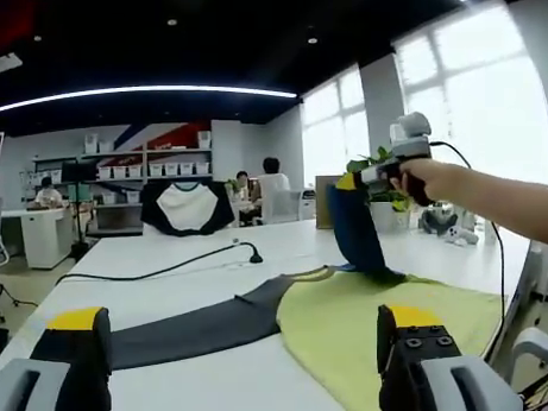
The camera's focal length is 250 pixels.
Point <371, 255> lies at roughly 48 centimeters from the camera.
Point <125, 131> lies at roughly 461 centimeters from the camera.
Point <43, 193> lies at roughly 283 centimeters from the camera.
